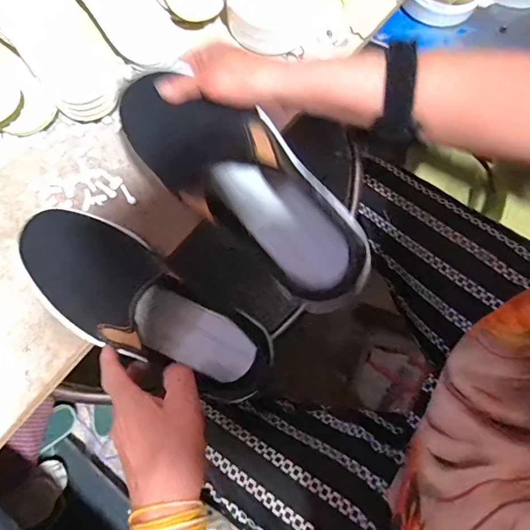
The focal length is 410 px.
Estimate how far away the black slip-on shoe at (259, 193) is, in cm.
32.8
